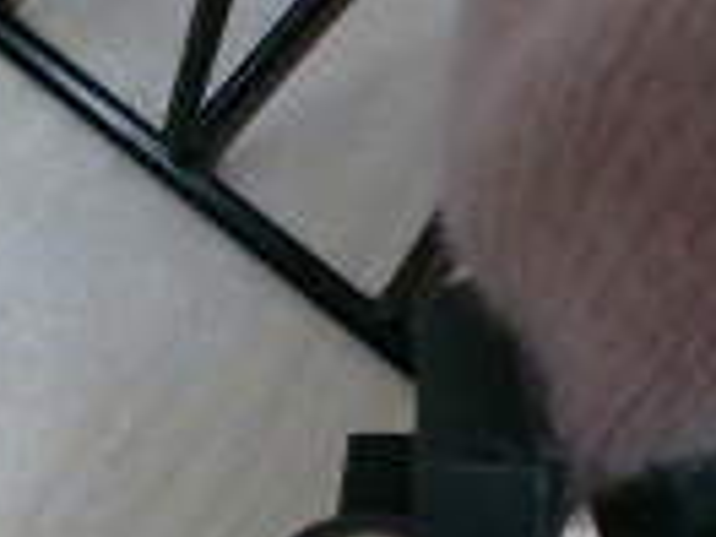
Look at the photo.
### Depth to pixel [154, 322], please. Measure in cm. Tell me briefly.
From the viewpoint of this photo, pixel [154, 322] is 14.4 cm away.

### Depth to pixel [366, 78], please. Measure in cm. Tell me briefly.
From the viewpoint of this photo, pixel [366, 78] is 14.9 cm away.

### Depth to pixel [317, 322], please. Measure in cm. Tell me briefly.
From the viewpoint of this photo, pixel [317, 322] is 14.4 cm away.

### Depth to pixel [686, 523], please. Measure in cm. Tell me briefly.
From the viewpoint of this photo, pixel [686, 523] is 7.7 cm away.

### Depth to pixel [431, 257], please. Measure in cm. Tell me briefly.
From the viewpoint of this photo, pixel [431, 257] is 14.4 cm away.

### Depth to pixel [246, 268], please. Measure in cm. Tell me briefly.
From the viewpoint of this photo, pixel [246, 268] is 14.5 cm away.

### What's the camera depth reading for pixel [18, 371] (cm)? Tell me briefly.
Measured from the camera, pixel [18, 371] is 14.3 cm away.

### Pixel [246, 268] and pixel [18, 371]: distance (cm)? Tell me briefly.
Taking depth into account, pixel [246, 268] and pixel [18, 371] are 2.9 cm apart.

